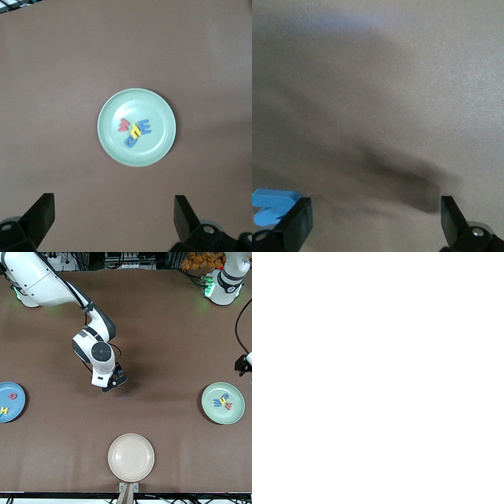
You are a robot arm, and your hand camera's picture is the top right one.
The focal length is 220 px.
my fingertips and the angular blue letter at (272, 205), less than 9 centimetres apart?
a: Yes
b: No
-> a
